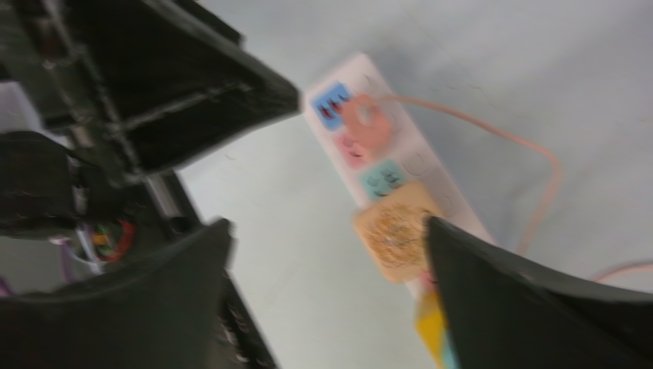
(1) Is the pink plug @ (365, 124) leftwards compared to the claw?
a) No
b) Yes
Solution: a
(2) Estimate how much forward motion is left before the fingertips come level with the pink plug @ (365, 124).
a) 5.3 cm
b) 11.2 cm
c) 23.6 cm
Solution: b
